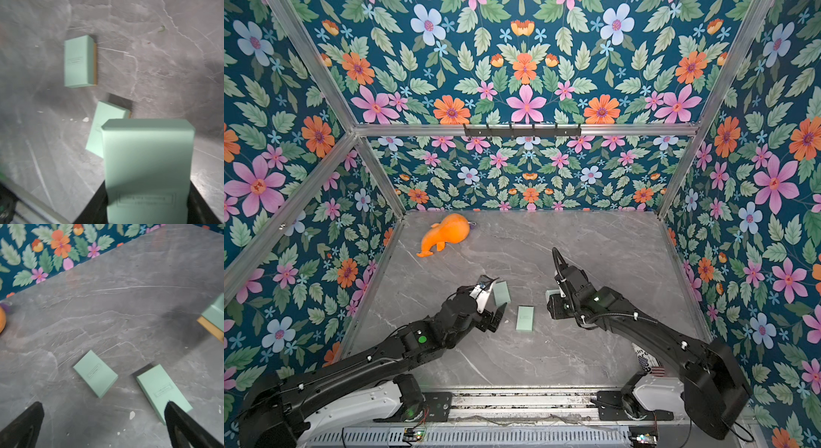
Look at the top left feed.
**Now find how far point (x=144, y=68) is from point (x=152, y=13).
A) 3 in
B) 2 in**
A

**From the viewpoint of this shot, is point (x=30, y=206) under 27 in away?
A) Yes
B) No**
A

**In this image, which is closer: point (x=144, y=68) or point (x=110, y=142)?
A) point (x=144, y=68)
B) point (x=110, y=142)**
B

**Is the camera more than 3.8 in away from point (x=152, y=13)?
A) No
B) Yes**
B

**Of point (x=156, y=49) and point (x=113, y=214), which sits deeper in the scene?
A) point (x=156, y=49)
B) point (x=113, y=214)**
A

